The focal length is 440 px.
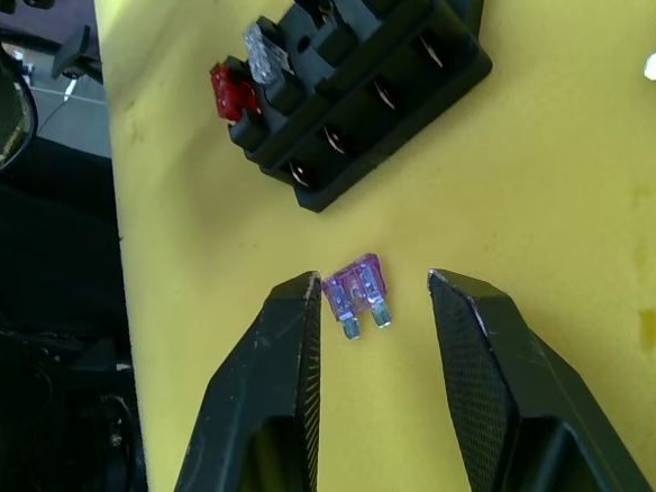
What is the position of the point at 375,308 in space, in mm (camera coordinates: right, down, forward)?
(12, 16, 114)

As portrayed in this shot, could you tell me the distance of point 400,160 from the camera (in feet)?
0.41

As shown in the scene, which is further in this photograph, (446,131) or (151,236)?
(151,236)

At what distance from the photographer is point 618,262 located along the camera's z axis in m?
0.08

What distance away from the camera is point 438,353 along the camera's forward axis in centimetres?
10.3

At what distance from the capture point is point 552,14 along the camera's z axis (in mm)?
99

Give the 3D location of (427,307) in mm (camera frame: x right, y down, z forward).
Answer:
(25, 15, 108)

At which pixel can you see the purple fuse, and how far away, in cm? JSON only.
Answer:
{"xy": [358, 293], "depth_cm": 11.8}

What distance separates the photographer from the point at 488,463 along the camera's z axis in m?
0.07

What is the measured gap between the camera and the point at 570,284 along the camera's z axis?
86 mm

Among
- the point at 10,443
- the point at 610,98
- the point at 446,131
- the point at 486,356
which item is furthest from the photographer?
the point at 10,443

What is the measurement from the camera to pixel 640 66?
0.09m

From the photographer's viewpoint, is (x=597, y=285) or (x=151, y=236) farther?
(x=151, y=236)

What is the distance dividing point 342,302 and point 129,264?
0.487 ft

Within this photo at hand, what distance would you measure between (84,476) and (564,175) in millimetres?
264

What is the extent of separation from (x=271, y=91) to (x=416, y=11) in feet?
0.13

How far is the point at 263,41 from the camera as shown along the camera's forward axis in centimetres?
11.5
